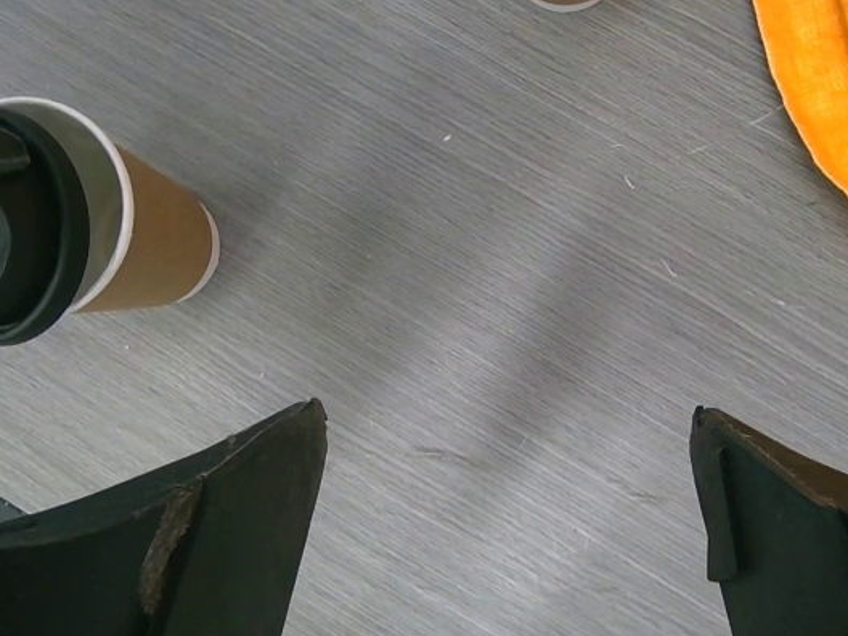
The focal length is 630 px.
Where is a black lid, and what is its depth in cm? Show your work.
Position in the image: (44, 214)
Opposite edges: (44, 130), (44, 330)
Apparent size = 330 - 130 = 200 px
Physical size ≈ 7.1 cm
Distance = focal length * physical size / apparent size = 630 * 7.1 / 200 = 22.4 cm
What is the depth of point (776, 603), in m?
0.100
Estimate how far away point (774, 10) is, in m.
0.310
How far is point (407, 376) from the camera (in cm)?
32.6
